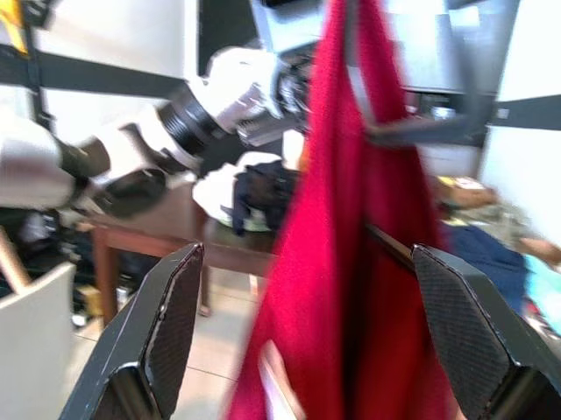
<question>Depth order question: does pixel (95, 384) come after pixel (165, 115) going away from the camera? (yes/no)</question>
<answer>No.</answer>
<question>Report the depth value at pixel (111, 353). Give it in centimetres. Just the number.</question>
<answer>6.6</answer>
<question>Could you check which is nearer to the camera, pixel (27, 184) or pixel (165, 327)?</question>
<answer>pixel (165, 327)</answer>
<question>What depth does the camera see pixel (171, 285) at (centimetres)? Just the number.</question>
<answer>8.2</answer>
<question>Determine the distance from pixel (165, 115) to pixel (134, 317). Give it in centimetres. Just the number.</question>
<answer>29.0</answer>
<question>Does pixel (134, 317) fall at a range of less than 3 cm from the camera? (yes/no)</question>
<answer>No.</answer>
<question>Measure pixel (27, 184) to pixel (95, 384), straight line. Give it in centimetres. Just the number.</question>
<answer>25.2</answer>
